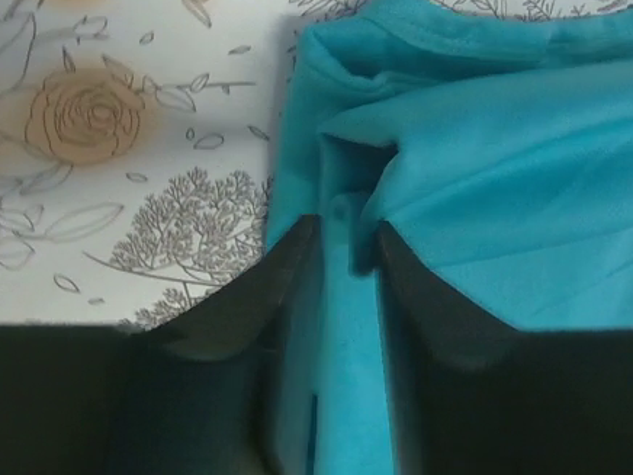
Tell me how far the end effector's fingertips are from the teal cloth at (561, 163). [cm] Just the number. 8.2
